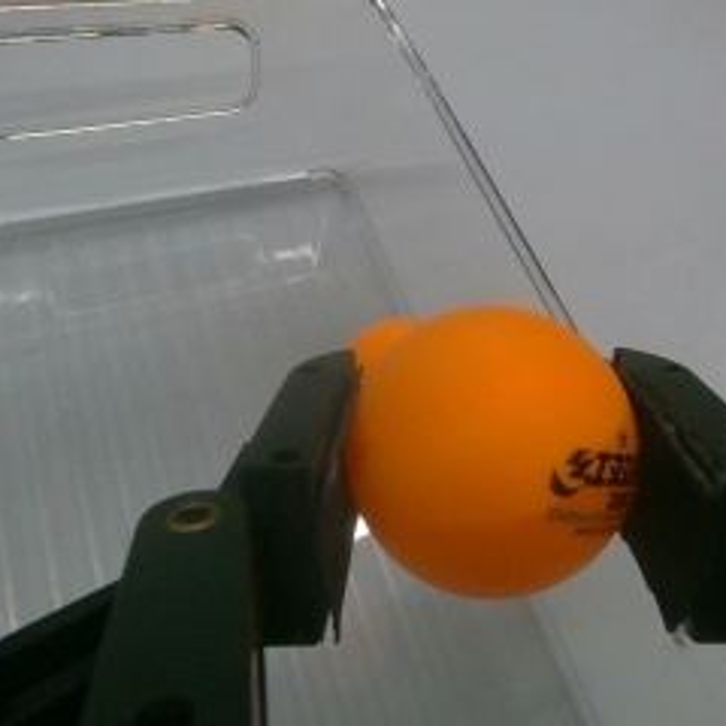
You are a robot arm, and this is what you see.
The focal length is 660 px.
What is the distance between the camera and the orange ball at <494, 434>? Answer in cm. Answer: Around 6.8 cm
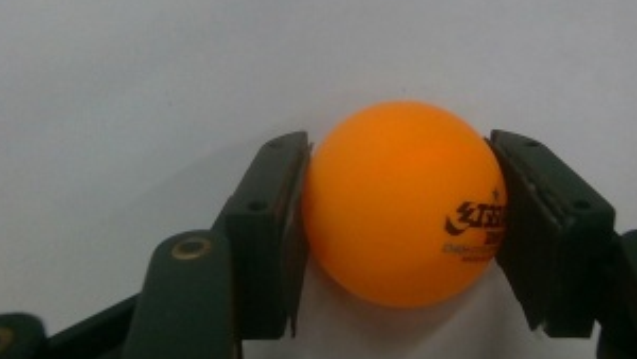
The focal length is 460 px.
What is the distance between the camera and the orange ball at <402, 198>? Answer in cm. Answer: Around 6.8 cm
